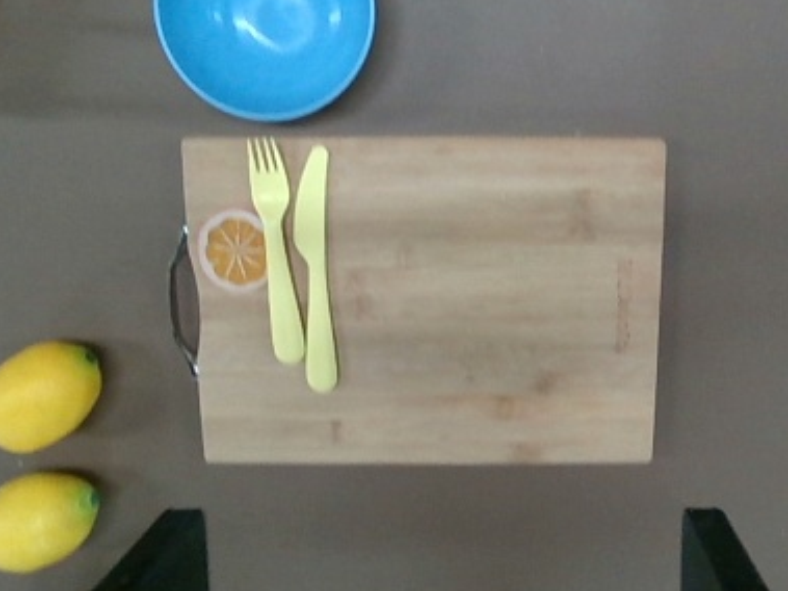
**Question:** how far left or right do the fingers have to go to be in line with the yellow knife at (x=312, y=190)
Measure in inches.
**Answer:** The TCP must translate sideways to align with the yellow knife at (x=312, y=190), by 4.6 inches left.

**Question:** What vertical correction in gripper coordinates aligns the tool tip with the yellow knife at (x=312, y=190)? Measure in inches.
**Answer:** The gripper's vertical error to the yellow knife at (x=312, y=190), expressed in its own frame, is 1.9 inches up.

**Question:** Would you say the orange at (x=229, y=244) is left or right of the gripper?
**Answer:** Compared with the jaws, the orange at (x=229, y=244) is off to the left.

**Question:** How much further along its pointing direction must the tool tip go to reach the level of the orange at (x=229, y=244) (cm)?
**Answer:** Along the gripper's pointing direction, the orange at (x=229, y=244) lies ahead of the fingertips by 39.6 centimetres.

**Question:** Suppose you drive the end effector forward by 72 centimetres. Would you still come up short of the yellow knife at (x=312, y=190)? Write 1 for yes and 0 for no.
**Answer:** 0

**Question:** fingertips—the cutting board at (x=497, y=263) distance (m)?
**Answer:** The cutting board at (x=497, y=263) is located 0.402 metres from the end effector's fingertips.

